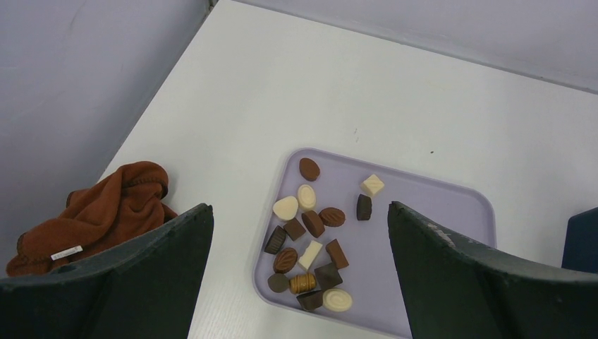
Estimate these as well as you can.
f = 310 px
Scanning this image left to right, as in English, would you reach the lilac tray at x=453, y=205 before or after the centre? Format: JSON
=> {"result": "after"}
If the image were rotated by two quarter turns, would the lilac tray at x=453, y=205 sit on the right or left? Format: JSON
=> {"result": "left"}
